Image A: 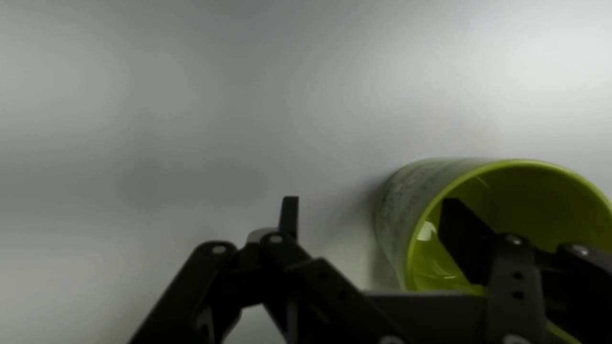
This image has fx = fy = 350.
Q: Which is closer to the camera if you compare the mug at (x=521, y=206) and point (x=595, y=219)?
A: point (x=595, y=219)
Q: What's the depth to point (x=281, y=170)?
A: around 233 millimeters
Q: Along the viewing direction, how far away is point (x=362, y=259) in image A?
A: around 236 millimeters
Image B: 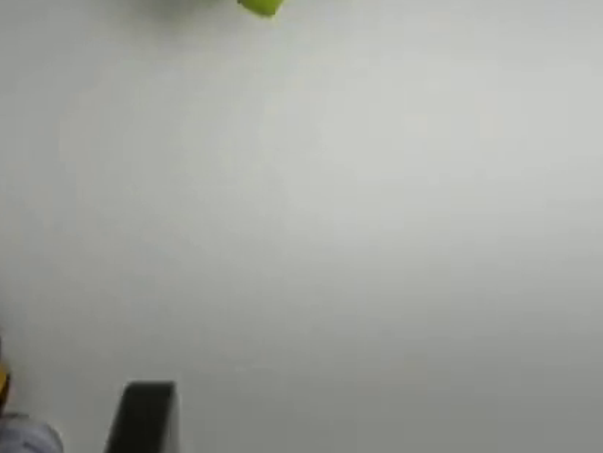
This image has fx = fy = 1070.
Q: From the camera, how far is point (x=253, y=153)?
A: around 598 millimeters
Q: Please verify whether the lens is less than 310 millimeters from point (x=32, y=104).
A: no
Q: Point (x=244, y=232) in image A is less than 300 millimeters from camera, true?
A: yes
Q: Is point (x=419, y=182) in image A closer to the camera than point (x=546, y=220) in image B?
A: yes
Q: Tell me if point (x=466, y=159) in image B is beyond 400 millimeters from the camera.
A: yes
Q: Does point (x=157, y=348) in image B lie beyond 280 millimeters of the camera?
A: yes
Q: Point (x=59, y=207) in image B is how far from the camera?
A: around 614 millimeters
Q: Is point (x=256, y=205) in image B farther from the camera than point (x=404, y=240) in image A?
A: yes
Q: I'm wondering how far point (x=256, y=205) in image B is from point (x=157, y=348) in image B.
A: around 119 millimeters
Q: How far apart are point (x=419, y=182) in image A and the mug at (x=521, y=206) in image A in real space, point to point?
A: around 60 millimeters
